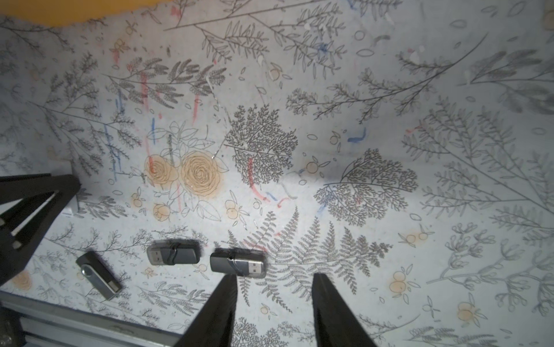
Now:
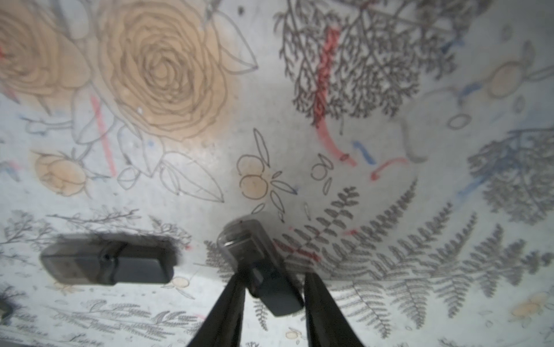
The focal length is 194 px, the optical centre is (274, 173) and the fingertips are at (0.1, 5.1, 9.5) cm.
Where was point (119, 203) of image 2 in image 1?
[180, 223]
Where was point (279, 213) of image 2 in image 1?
[244, 225]
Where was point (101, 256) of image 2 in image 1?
[171, 248]
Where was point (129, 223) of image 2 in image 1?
[183, 233]
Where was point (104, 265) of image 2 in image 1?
[171, 253]
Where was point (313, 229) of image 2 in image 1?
[260, 233]
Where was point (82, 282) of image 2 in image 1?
[160, 264]
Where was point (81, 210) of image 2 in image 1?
[165, 227]
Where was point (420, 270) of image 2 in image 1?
[320, 256]
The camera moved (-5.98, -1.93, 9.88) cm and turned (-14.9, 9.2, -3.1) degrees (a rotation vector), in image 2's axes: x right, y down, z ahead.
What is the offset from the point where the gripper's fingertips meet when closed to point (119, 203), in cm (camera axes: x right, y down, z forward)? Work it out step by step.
In image 1: (180, 223)
Lens distortion: small, but non-square pixels can throw off triangulation
Estimated depth ≈ 7.9 cm
Right of the camera = (x - centre x) * depth / focal length = (119 - 274) * 7.9 / 194 = -6.3 cm
Down from the camera = (y - centre y) * depth / focal length = (203 - 173) * 7.9 / 194 = 1.2 cm
Offset = (right, down, depth) - fingertips = (-6.3, 1.2, 7.9) - (0.1, 5.1, 9.5) = (-6.4, -3.9, -1.6) cm
If I closed now, would that point be between the fingertips? no
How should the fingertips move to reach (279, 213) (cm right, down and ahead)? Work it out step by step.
In image 1: (244, 225)
Lens distortion: small
Corrected for the turn = (244, 225) rotated by (14.9, -9.2, 3.1) degrees = (211, 172)
Shift in x = 211 - 279 = -68 px
Pixels from centre = 211 - 274 = -63 px
Depth = (focal length * move right - pixels from centre * move ahead) / shift = (194 * (-5.98) - (-63) * 9.88) / (-68) = (-1160.12 - (-622.44)) / (-68) = -537.68 / (-68) = 7.9 cm
Right of the camera = (x - centre x) * depth / focal length = (279 - 274) * 7.9 / 194 = 0.2 cm
Down from the camera = (y - centre y) * depth / focal length = (213 - 173) * 7.9 / 194 = 1.6 cm
Offset = (right, down, depth) - fingertips = (0.2, 1.6, 7.9) - (0.1, 5.1, 9.5) = (0.1, -3.5, -1.6) cm
If I closed now, would that point be between the fingertips? no
